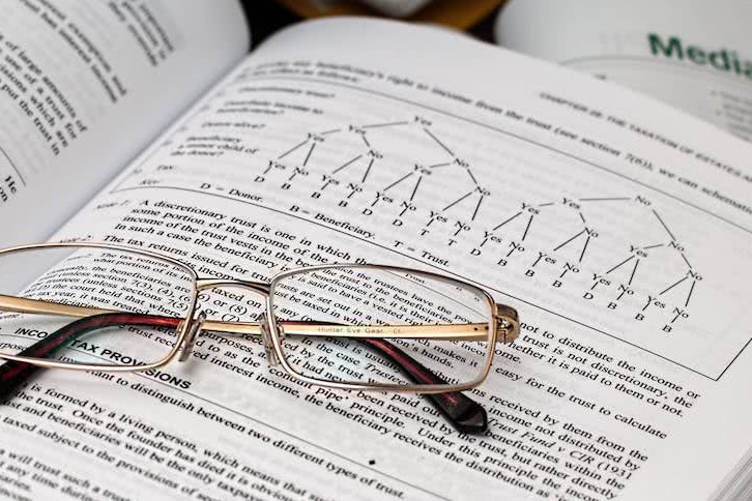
[request] Which is at less depth: the eyeglasses at 286,323 or the surface at 441,121?
[reply] Looks like the eyeglasses at 286,323.
[request] Say whether the gold metal eyeglass frame at 262,327 is located less than 0.81 meters from the camera that shot this. (Y/N)
[reply] Y.
[request] For this image, is the camera closer to the surface at 673,155 or not, when compared with the surface at 178,343? (Y/N)
[reply] N.
[request] distance camera the eyeglass nose bridge at 262,319
[reply] 0.37 meters or so.
[request] At what distance from the camera does the surface at 11,229 appear?
[reply] 0.42 meters from the camera.
